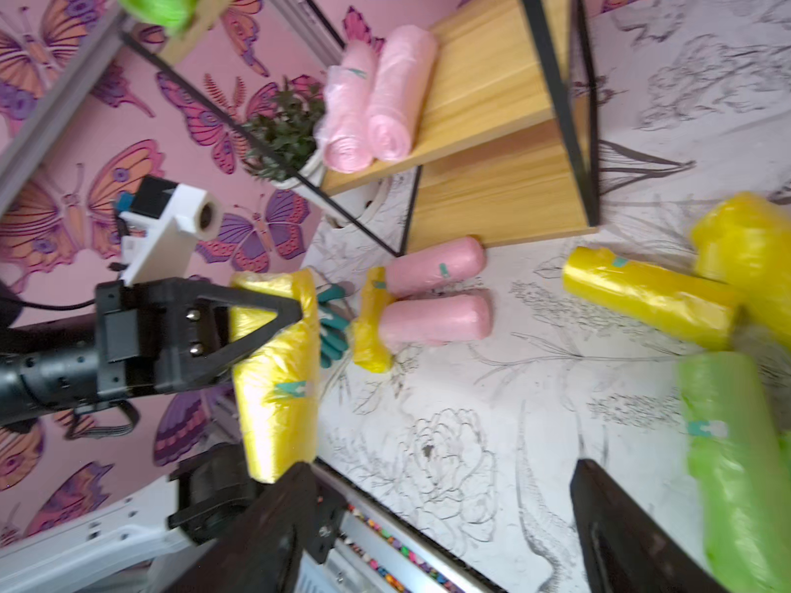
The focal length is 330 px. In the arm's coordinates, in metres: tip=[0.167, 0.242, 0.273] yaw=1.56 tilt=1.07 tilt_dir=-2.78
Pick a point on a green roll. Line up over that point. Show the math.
Green roll: at (757, 546)
Going straight down, the gripper lands at: (612, 482)
Offset right in the picture ≈ 0.082 m
Offset up in the picture ≈ -0.032 m
Picture right, in the arm's axes = (cos(yaw), sin(yaw)) = (cos(1.56), sin(1.56)) = (0.011, 1.000)
Picture up, in the arm's axes = (-sin(yaw), cos(yaw)) = (-1.000, 0.011)
Move = offset right × picture right + offset up × picture up = 0.082 × (0.011, 1.000) + (-0.032) × (-1.000, 0.011) = (0.033, 0.082) m
New position = tip + move = (0.167, 0.242) + (0.033, 0.082) = (0.200, 0.324) m
Distance to move = √(0.033² + 0.082²) = 0.088 m
Already lined up (within 0.02 m)? 0.088 ≥ 0.02, so no
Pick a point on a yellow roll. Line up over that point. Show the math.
Yellow roll: at (691, 307)
Going straight down, the gripper lands at: (612, 482)
Offset right in the picture ≈ 0.091 m
Offset up in the picture ≈ 0.115 m
Picture right, in the arm's axes = (cos(yaw), sin(yaw)) = (cos(1.56), sin(1.56)) = (0.011, 1.000)
Picture up, in the arm's axes = (-sin(yaw), cos(yaw)) = (-1.000, 0.011)
Move = offset right × picture right + offset up × picture up = 0.091 × (0.011, 1.000) + 0.115 × (-1.000, 0.011) = (-0.114, 0.092) m
New position = tip + move = (0.167, 0.242) + (-0.114, 0.092) = (0.053, 0.334) m
Distance to move = √((-0.114)² + 0.092²) = 0.146 m
Already lined up (within 0.02 m)? 0.146 ≥ 0.02, so no
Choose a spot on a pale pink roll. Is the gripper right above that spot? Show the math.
Pale pink roll: at (451, 262)
Going straight down, the gripper lands at: (612, 482)
Offset right in the picture ≈ -0.133 m
Offset up in the picture ≈ 0.233 m
Picture right, in the arm's axes = (cos(yaw), sin(yaw)) = (cos(1.56), sin(1.56)) = (0.011, 1.000)
Picture up, in the arm's axes = (-sin(yaw), cos(yaw)) = (-1.000, 0.011)
Move = offset right × picture right + offset up × picture up = -0.133 × (0.011, 1.000) + 0.233 × (-1.000, 0.011) = (-0.234, -0.130) m
New position = tip + move = (0.167, 0.242) + (-0.234, -0.130) = (-0.067, 0.112) m
Distance to move = √((-0.234)² + (-0.130)²) = 0.268 m
Lined up (within 0.02 m)? 0.268 ≥ 0.02, so no
